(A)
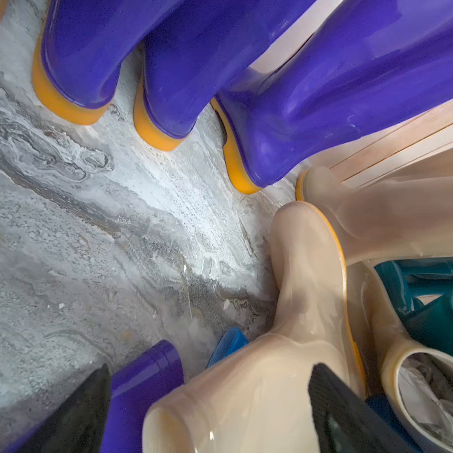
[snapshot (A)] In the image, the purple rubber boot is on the right.
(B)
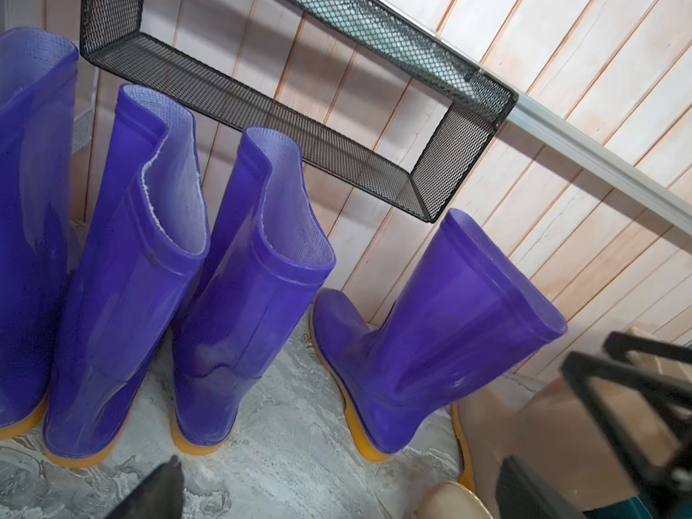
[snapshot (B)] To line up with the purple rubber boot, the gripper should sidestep right.
